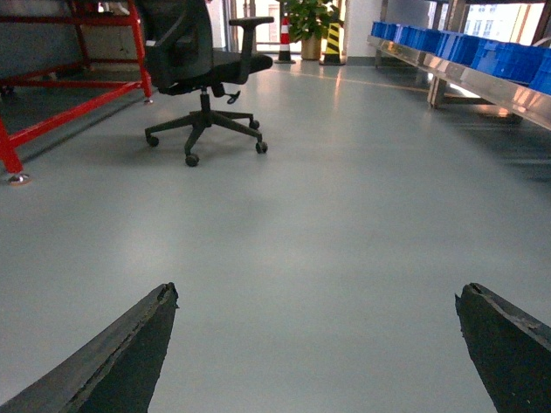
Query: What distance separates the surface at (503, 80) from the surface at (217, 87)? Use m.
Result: 1.3 meters
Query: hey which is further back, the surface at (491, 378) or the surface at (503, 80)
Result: the surface at (503, 80)
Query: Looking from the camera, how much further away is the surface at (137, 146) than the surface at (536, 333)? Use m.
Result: 1.8 meters
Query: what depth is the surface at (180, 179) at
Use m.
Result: 1.5 meters
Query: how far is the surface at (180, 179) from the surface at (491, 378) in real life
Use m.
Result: 1.5 meters
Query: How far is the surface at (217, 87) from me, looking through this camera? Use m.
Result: 1.8 meters
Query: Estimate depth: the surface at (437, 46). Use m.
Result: 2.4 meters
